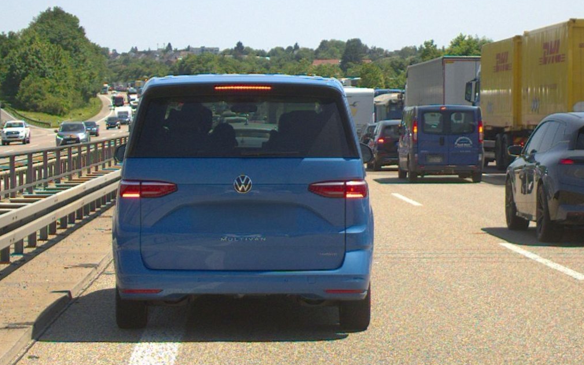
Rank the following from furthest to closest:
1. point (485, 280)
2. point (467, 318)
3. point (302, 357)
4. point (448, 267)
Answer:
1. point (448, 267)
2. point (485, 280)
3. point (467, 318)
4. point (302, 357)

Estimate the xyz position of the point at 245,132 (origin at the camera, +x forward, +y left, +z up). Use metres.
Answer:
(14.32, 0.33, 0.36)

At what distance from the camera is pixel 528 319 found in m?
15.7

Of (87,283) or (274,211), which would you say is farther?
(87,283)

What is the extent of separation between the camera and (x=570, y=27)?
167 feet

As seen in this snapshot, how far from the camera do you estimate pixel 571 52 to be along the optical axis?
167 ft

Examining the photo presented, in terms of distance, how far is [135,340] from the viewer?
14.1 metres

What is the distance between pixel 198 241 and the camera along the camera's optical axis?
1377 cm

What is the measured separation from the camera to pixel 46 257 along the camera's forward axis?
69.9 ft

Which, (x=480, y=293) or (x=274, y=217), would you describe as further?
(x=480, y=293)

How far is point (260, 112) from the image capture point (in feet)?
45.4

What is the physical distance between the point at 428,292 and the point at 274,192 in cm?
482

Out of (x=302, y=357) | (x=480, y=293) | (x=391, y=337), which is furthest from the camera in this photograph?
(x=480, y=293)

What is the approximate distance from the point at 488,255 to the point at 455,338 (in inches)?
346

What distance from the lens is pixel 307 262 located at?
13775 millimetres

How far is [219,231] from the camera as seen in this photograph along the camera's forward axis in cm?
1379

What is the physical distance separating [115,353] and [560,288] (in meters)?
6.47

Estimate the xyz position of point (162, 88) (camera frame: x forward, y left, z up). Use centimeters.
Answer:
(1414, 92, 67)

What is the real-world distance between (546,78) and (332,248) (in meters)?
42.0

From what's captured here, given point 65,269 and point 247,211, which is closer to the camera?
point 247,211

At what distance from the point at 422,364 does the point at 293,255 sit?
1.44m

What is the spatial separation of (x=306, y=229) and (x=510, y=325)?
2279mm

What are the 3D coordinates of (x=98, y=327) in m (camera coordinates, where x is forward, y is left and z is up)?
(14.96, 1.46, -1.09)
